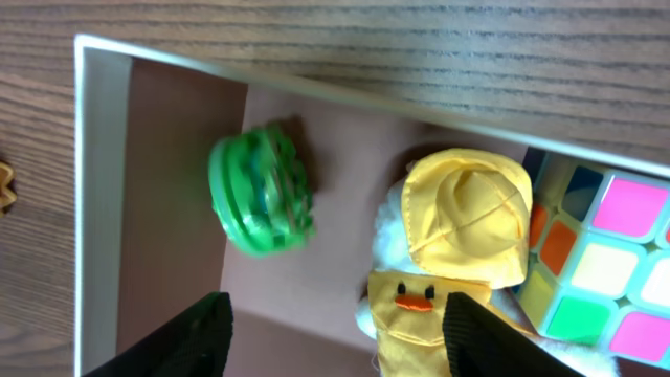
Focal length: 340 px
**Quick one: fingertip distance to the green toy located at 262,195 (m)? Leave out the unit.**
0.047

